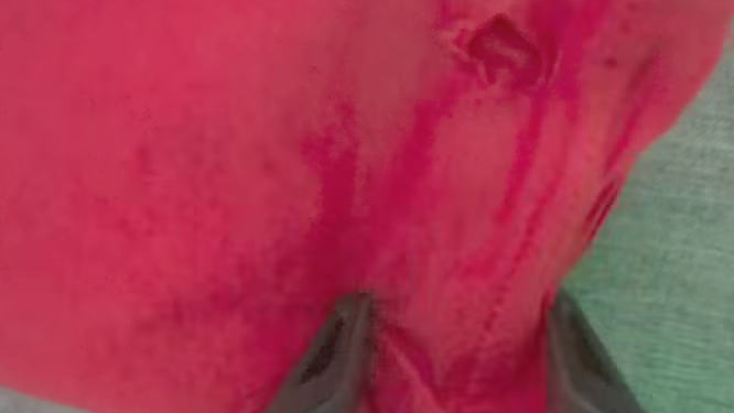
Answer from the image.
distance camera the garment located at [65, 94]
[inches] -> 4.1
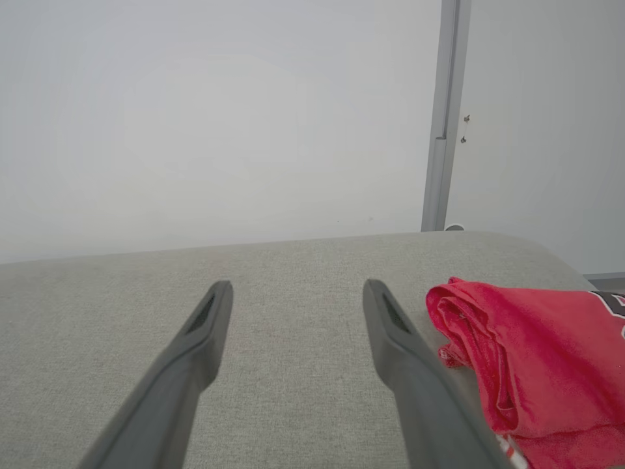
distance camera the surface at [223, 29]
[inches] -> 19.5
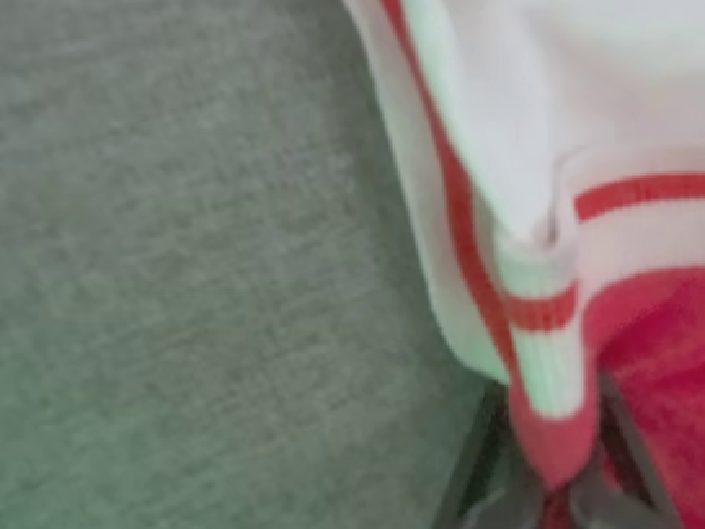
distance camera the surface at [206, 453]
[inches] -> 4.1
